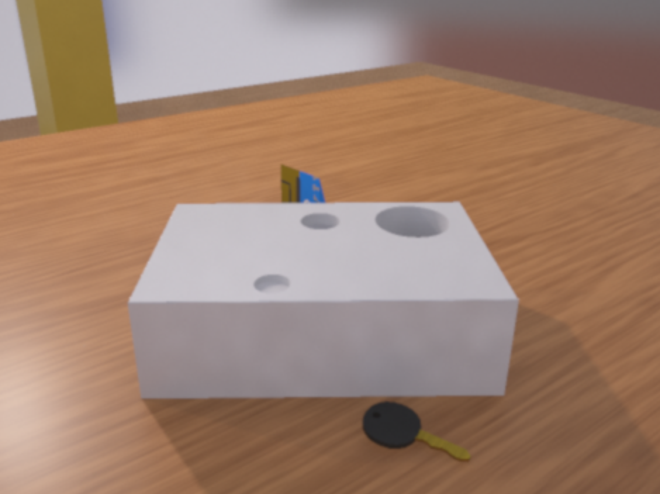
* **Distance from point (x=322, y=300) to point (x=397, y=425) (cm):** 7
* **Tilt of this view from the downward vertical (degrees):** 62
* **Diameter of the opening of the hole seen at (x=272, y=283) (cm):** 2
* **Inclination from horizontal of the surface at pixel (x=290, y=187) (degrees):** 90
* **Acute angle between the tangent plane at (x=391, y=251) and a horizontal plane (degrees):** 0
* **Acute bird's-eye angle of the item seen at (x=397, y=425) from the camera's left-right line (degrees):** 13
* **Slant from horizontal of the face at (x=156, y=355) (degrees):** 90
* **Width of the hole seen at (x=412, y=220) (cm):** 5
